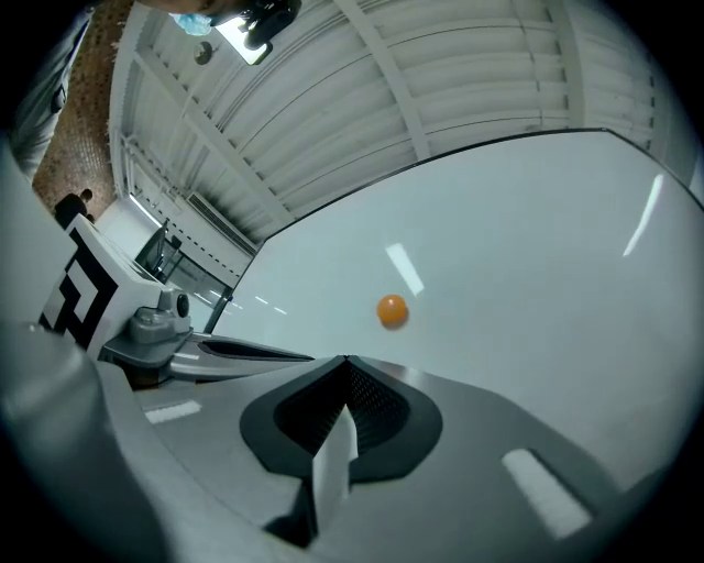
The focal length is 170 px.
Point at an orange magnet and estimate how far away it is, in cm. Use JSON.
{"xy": [393, 311], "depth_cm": 15.5}
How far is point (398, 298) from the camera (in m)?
0.161
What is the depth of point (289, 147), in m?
1.294
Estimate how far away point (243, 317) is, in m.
0.353
